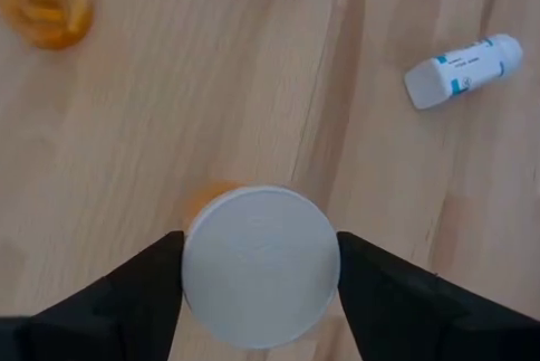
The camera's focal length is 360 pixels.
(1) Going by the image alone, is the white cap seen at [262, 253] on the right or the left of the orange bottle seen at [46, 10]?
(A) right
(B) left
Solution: (A) right
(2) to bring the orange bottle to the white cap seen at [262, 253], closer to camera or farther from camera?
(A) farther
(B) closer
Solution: (B) closer
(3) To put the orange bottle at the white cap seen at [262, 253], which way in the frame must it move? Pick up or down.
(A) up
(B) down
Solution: (B) down
